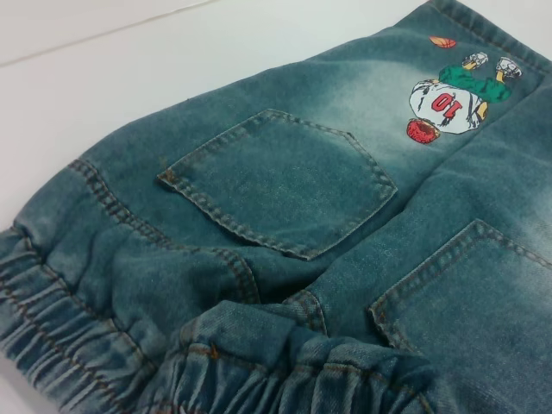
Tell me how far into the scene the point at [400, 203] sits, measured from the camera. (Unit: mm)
343 millimeters
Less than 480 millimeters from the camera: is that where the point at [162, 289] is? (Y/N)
Y
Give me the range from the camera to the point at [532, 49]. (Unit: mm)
504 millimeters
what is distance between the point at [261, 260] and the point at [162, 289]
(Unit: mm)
51 millimeters
